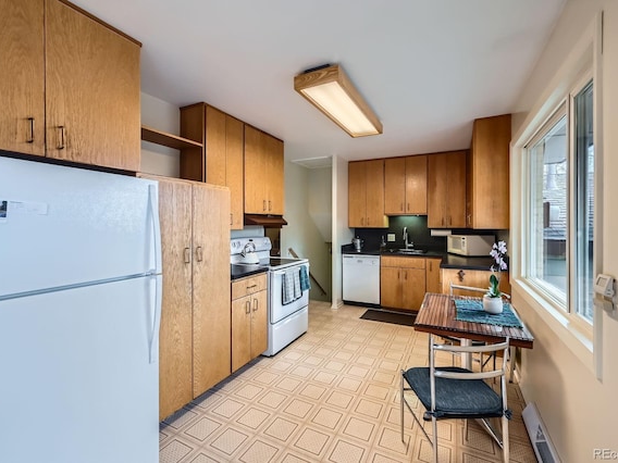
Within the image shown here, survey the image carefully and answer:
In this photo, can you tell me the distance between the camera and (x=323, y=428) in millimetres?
1850

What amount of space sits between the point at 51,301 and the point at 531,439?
263 cm

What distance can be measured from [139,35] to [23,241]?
1.28m

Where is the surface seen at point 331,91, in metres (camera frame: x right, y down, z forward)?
(0.17, -1.02, 2.02)

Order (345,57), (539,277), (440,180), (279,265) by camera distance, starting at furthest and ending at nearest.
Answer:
(440,180), (279,265), (539,277), (345,57)

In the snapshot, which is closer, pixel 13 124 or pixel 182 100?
pixel 13 124

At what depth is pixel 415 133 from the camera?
3.25m

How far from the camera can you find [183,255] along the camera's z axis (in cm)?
200

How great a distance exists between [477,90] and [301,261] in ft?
7.76

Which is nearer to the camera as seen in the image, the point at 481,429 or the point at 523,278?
the point at 481,429

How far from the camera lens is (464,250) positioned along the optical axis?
3643mm

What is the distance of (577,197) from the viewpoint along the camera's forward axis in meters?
1.39

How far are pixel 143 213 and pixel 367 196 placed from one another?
148 inches

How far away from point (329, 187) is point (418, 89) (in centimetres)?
303

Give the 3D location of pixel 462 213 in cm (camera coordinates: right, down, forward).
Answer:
(227, -27, 403)

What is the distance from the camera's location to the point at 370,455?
1.62 meters

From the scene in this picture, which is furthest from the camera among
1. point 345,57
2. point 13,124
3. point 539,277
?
point 539,277

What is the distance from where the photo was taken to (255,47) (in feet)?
5.46

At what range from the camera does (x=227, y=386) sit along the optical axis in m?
2.37

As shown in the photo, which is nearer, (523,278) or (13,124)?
(13,124)

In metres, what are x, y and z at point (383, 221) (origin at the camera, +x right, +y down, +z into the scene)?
(1.25, -0.18, 4.61)

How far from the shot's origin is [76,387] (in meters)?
1.19

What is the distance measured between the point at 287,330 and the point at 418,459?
174 cm
